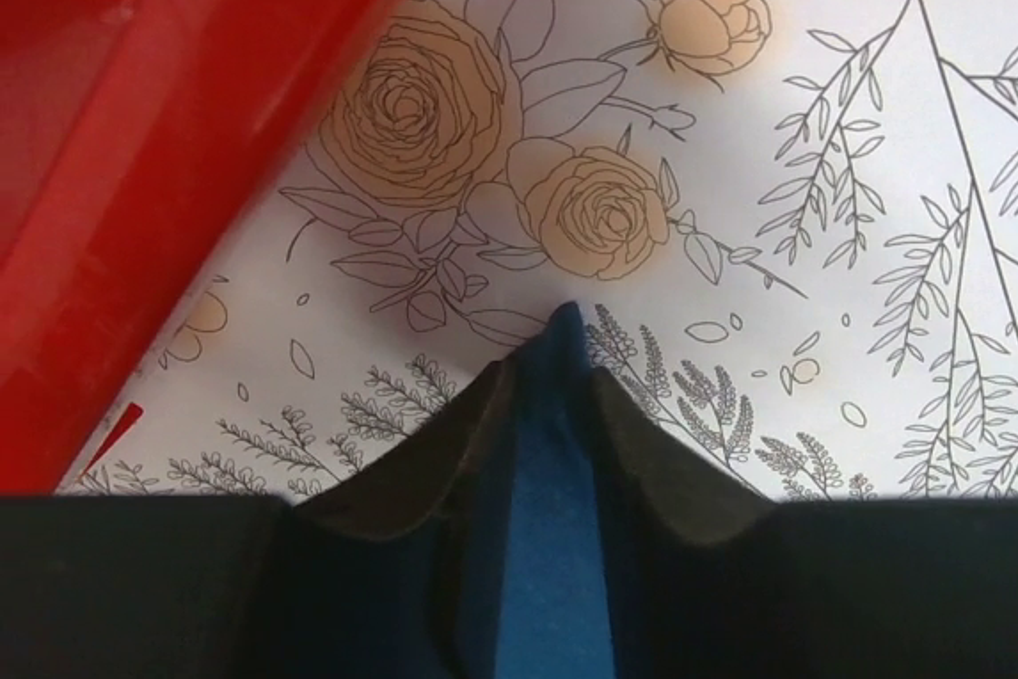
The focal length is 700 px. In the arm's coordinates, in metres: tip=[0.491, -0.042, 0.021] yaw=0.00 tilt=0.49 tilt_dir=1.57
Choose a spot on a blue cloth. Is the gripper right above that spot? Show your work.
Blue cloth: pixel (555, 640)
Going straight down, the gripper lands at: (548, 378)
Gap right in the picture: about 0.002 m
Gap up in the picture: about -0.080 m
Picture right, in the arm's axes = (cos(yaw), sin(yaw)) = (cos(0.00), sin(0.00)) = (1.000, 0.000)
Picture up, in the arm's axes = (-sin(yaw), cos(yaw)) = (0.000, 1.000)
Move = gap right * picture right + gap up * picture up = 0.002 * (1.000, 0.000) + (-0.080) * (0.000, 1.000) = (0.002, -0.080) m
Goal = tip + move = (0.491, -0.042) + (0.002, -0.080) = (0.493, -0.122) m
Distance to move = sqrt(0.002^2 + (-0.080)^2) = 0.080 m
Lined up (within 0.02 m)? 0.080 >= 0.02, so no
